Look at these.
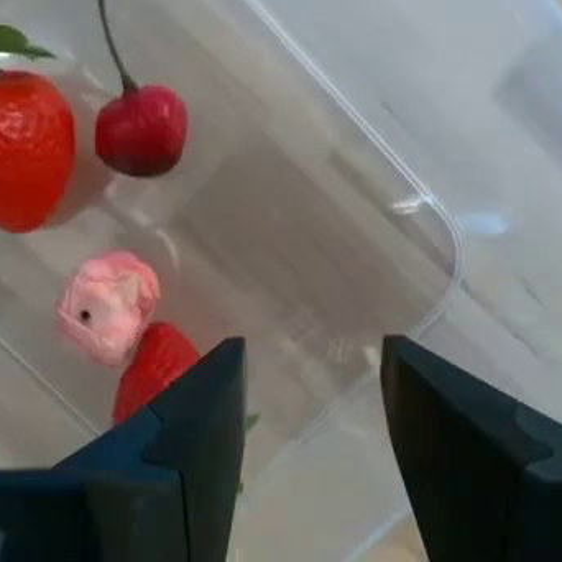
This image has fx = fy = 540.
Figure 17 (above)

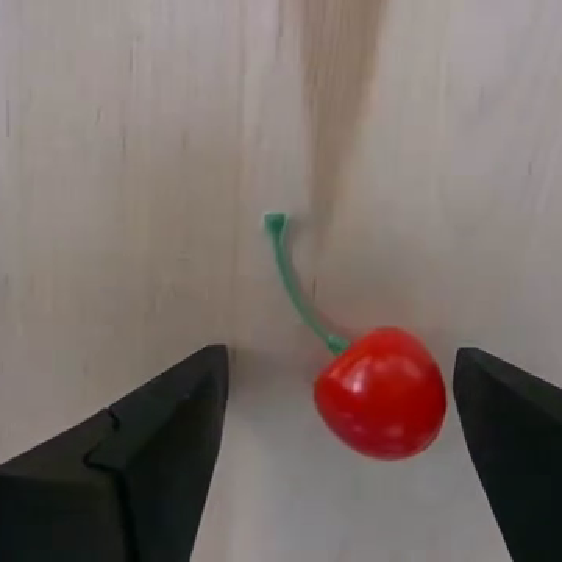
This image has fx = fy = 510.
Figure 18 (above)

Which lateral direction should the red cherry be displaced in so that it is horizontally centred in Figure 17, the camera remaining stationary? Right.
